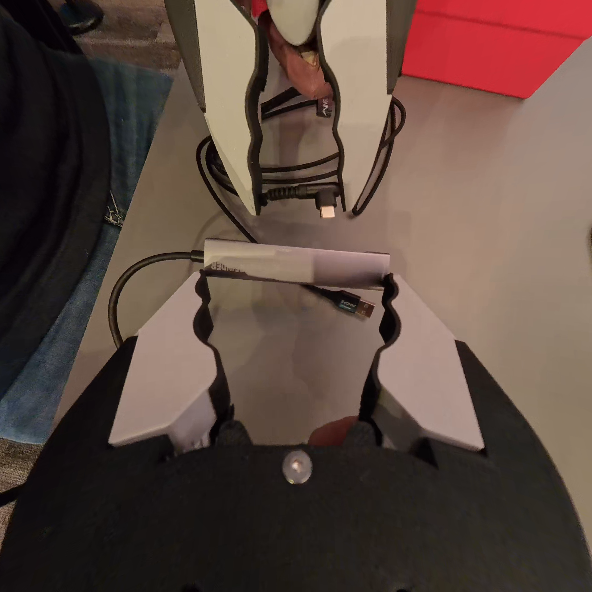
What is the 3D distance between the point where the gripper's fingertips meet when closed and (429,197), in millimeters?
157

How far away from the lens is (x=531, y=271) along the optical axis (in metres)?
0.20

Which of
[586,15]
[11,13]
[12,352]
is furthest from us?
[11,13]

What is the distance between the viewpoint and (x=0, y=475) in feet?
2.71

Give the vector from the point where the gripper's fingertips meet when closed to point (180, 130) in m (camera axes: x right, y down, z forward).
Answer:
(-0.120, -0.156, 0.104)

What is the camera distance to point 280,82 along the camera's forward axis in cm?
26.7

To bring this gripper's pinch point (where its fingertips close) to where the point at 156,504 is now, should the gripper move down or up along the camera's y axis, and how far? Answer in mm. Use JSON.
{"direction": "down", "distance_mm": 52}

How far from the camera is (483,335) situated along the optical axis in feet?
0.63

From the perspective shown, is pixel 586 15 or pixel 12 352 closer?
pixel 586 15

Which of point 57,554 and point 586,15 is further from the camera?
point 586,15

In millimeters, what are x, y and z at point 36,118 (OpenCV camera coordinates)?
(-230, -157, 220)

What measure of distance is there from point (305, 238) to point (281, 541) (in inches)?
7.92

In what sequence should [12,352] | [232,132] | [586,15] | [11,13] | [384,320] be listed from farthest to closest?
[11,13]
[12,352]
[586,15]
[232,132]
[384,320]

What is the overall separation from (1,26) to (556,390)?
1.723ft

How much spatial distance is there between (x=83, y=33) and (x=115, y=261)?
6.855 ft

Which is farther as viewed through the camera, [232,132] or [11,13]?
[11,13]

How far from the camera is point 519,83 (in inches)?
9.09

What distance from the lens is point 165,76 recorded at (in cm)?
31.0

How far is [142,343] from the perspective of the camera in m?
0.08

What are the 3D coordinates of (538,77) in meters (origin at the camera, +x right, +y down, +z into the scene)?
(0.217, -0.196, 0.222)

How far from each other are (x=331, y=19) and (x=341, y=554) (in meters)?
0.17

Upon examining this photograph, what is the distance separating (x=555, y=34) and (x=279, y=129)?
9.04 inches

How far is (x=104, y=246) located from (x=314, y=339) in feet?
0.82

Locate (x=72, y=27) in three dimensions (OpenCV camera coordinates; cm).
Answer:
(-119.4, -143.1, 132.6)

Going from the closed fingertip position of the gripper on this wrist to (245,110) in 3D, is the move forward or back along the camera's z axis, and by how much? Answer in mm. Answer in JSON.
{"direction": "back", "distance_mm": 31}

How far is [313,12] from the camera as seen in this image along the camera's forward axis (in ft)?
0.38

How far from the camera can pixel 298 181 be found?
23.2 cm
